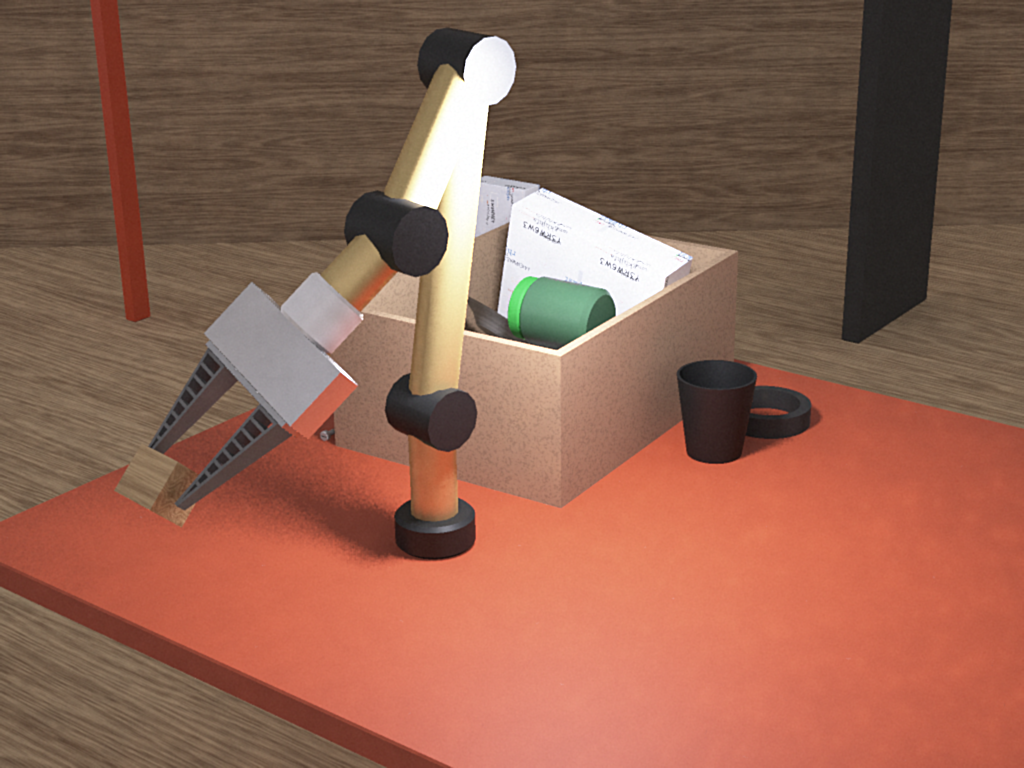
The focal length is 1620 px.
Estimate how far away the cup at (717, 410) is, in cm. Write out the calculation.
True size ≈ 11.9 cm
Endpoints: (717, 360), (717, 463)
Size in pixels = 463 - 360 = 103 px
Depth = focal length × true size / size in pixels = 1620 × 11.9 / 103 = 187.2 cm
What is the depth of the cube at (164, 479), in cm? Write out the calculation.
True size ≈ 4.5 cm
Endpoints: (148, 509), (174, 461)
Size in pixels = √((174 - 148)² + (509 - 461)²) = 55 px
Depth = focal length × true size / size in pixels = 1620 × 4.5 / 55 = 132.5 cm
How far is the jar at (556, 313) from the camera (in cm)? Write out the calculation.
True size ≈ 10.6 cm
Endpoints: (509, 304), (603, 323)
Size in pixels = √((603 - 509)² + (323 - 304)²) = 96 px
Depth = focal length × true size / size in pixels = 1620 × 10.6 / 96 = 178.9 cm
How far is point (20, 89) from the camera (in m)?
4.531
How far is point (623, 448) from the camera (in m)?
1.774
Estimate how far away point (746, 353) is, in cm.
384.2
